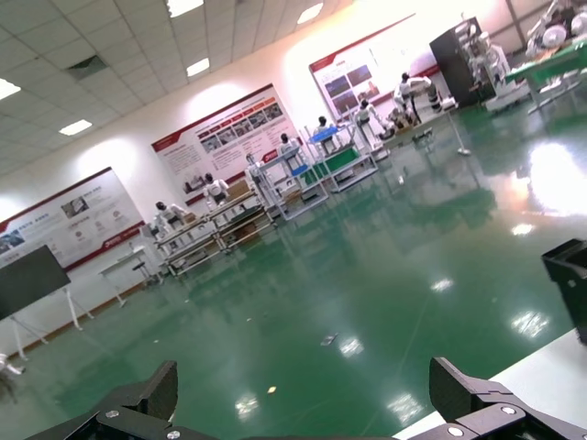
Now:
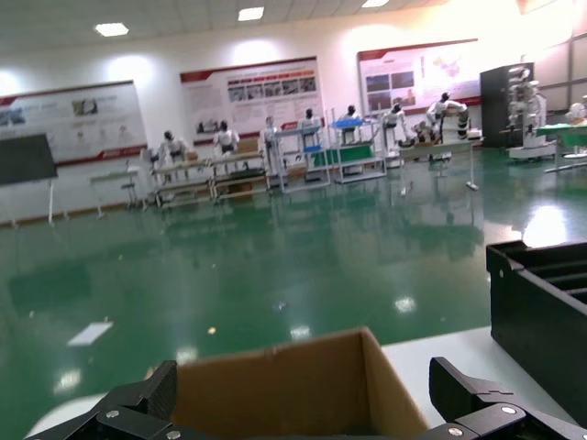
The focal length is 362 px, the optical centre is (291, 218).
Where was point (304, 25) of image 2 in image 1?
[250, 59]
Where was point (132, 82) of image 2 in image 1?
[110, 168]
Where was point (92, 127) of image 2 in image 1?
[87, 223]
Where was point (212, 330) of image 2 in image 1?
[272, 388]
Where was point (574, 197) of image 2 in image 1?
[566, 129]
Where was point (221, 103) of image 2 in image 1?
[199, 157]
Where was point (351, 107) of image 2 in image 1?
[322, 118]
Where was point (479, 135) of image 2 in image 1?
[452, 103]
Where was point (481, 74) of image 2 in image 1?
[431, 44]
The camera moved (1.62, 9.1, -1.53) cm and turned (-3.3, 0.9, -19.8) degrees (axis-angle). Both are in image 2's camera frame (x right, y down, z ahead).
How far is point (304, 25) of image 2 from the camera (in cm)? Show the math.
Match in image 1: (250, 59)
Lens distortion: small
Corrected for the turn = (250, 59) rotated by (3.3, -0.9, 19.8) degrees = (305, 28)
Disparity in y = 28 - 25 = 3 px, too small to triangulate
Estimated depth ≈ 733.4 cm
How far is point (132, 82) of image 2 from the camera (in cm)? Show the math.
Match in image 1: (110, 168)
Lens distortion: small
Corrected for the turn = (110, 168) rotated by (3.3, -0.9, 19.8) degrees = (132, 86)
Disparity in y = 86 - 82 = 4 px, too small to triangulate
Estimated depth ≈ 687.0 cm
